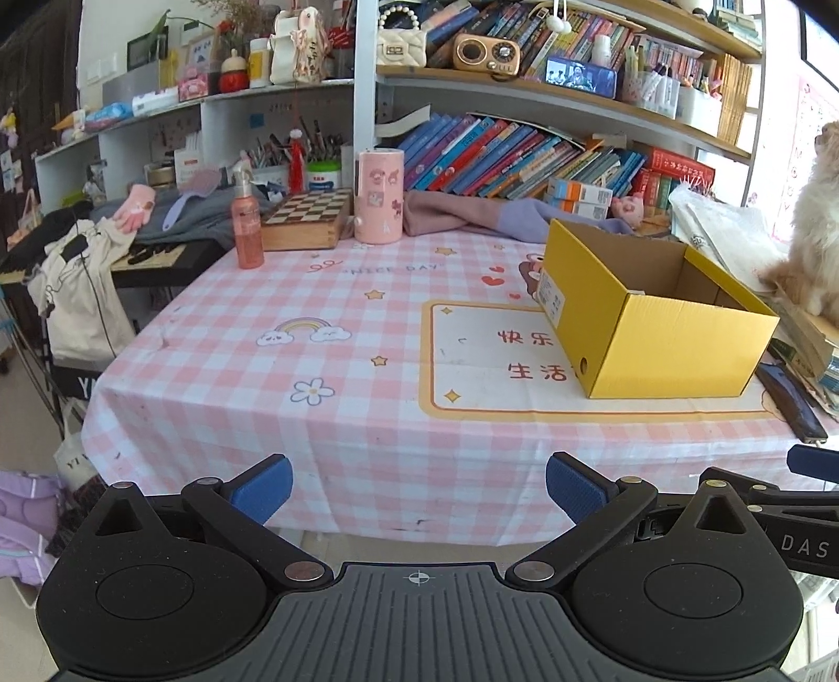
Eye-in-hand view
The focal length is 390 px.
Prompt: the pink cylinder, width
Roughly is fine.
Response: 8cm

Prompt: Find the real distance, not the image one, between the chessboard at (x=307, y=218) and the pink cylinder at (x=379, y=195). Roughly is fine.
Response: 13cm

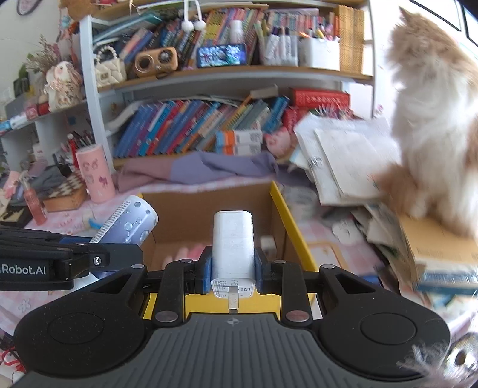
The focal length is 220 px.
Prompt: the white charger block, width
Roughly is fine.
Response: 2cm

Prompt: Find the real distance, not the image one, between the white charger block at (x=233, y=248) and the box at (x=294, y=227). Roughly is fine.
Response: 17cm

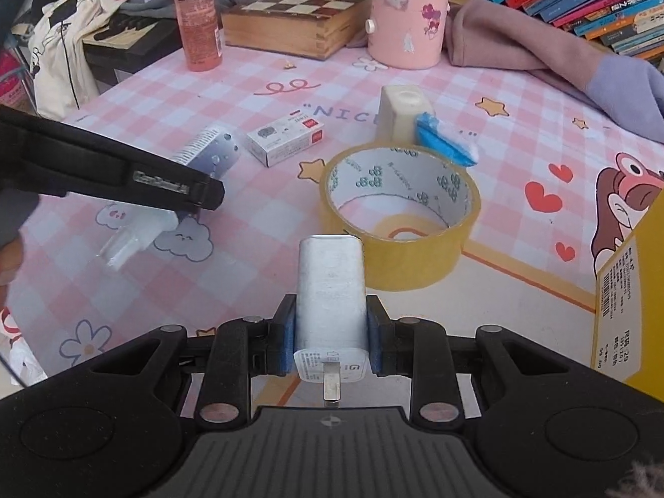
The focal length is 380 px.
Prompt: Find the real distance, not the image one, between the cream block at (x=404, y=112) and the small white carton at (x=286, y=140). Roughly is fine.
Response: 9cm

